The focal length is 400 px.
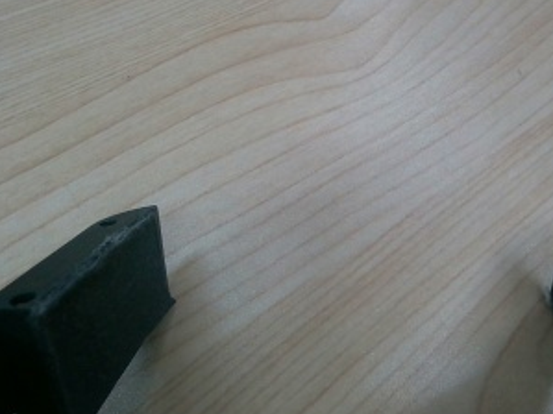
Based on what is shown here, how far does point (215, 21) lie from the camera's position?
142 mm

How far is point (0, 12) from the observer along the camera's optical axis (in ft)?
0.50

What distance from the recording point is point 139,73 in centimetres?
13.5

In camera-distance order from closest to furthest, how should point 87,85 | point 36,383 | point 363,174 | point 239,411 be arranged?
1. point 36,383
2. point 239,411
3. point 363,174
4. point 87,85

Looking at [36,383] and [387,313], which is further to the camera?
[387,313]

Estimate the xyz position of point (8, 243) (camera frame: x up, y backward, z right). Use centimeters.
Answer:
(-1.0, -11.3, -7.0)

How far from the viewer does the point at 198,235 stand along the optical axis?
10.9cm

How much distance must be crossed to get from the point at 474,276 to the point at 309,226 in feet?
0.14

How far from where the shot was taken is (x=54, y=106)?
0.431 ft

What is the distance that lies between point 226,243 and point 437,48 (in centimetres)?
9.4

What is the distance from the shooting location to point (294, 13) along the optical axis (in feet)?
0.46

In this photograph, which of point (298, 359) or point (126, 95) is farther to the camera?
point (126, 95)

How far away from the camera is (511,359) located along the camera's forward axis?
0.09 metres

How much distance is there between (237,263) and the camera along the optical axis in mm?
105

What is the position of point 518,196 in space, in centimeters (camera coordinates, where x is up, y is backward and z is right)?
(0.3, -10.5, 6.7)

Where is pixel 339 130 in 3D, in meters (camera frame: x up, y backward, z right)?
(0.023, -0.119, 0.019)

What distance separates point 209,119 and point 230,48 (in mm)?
29

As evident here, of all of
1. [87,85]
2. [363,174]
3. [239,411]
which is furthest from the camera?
[87,85]

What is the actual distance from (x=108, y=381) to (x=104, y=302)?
0.01 metres

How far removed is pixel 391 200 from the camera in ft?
0.35

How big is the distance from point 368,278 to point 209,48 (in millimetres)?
92

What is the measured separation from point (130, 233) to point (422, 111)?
9.0 cm
